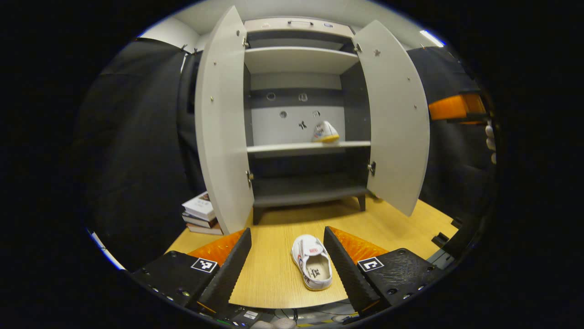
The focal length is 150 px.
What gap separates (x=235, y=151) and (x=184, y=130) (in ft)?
2.40

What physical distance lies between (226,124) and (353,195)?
1.572 feet

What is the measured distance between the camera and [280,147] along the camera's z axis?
440 mm

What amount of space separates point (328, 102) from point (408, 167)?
55.3cm

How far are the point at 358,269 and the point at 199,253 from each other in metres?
0.12

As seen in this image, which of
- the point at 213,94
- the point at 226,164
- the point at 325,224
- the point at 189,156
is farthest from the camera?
the point at 189,156

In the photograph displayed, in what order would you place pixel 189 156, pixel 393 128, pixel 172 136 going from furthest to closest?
pixel 189 156 > pixel 172 136 > pixel 393 128

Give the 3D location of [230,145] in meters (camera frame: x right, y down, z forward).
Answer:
(-0.134, -0.051, 0.299)

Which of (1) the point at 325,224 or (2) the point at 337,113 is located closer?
(1) the point at 325,224

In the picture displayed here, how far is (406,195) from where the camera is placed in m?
0.31

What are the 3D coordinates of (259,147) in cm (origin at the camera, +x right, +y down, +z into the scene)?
(-9.8, -6.7, 44.0)

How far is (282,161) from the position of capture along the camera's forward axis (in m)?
0.70

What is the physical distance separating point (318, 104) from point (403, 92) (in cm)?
46.8

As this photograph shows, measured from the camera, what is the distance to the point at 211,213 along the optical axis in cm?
43.8

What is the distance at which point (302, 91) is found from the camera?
2.133 feet

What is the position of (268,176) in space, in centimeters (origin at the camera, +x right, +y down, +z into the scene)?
(-10.8, 5.4, 70.8)

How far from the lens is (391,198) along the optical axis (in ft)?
1.23

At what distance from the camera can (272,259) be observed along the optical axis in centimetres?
33.8

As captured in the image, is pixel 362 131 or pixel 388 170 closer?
pixel 388 170

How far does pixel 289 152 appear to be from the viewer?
692 millimetres

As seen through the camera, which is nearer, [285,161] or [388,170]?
[388,170]

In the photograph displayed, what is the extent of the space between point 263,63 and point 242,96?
0.881ft

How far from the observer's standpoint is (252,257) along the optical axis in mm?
341
